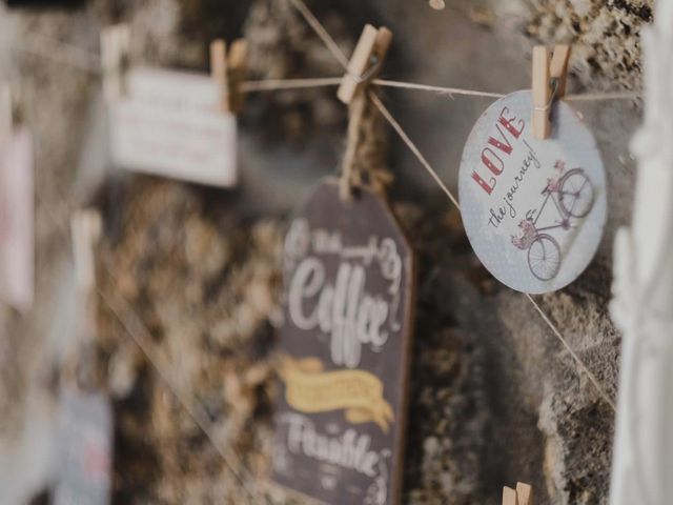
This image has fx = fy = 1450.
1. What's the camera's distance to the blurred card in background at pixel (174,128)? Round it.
96 centimeters.
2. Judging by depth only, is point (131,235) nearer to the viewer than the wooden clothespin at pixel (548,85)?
Nope.
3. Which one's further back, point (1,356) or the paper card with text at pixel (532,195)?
Point (1,356).
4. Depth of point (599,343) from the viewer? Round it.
72 centimeters.
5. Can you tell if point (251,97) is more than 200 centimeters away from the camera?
Nope.
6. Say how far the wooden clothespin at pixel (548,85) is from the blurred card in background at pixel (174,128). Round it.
33 centimeters.
